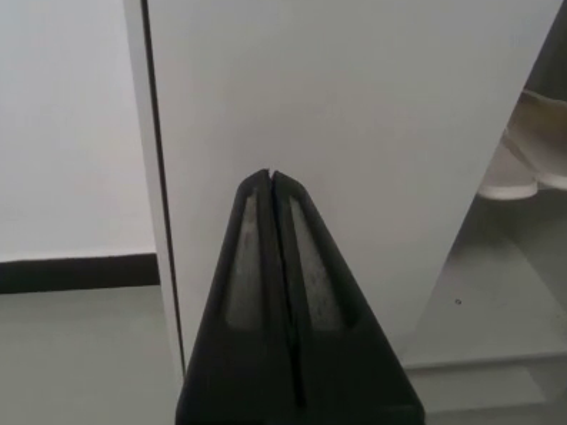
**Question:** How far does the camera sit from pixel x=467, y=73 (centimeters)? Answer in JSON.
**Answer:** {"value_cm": 33.8}

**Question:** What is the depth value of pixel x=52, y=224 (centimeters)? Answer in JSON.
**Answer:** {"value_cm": 72.1}

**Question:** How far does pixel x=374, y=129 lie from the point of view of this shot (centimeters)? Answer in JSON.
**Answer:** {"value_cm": 35.2}

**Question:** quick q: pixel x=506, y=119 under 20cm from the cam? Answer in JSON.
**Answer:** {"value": false}

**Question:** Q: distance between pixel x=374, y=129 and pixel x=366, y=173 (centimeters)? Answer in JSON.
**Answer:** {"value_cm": 4.0}

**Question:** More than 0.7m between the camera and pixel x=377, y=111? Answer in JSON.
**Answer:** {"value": false}

